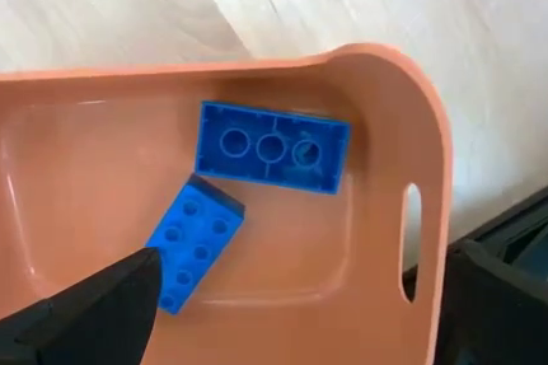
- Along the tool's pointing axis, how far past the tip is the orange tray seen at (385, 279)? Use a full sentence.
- Projected onto the approach axis, the distance from the fingertips to the orange tray seen at (385, 279) comes to 2.1 inches.
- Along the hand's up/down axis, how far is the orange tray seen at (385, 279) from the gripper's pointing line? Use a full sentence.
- Aligning the fingers with the orange tray seen at (385, 279), as seen in the wrist camera, takes a vertical move of 1.6 inches down.
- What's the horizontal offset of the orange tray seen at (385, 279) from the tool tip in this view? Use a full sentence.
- To line the gripper up with the orange tray seen at (385, 279), it needs to move 1.7 inches to the right.
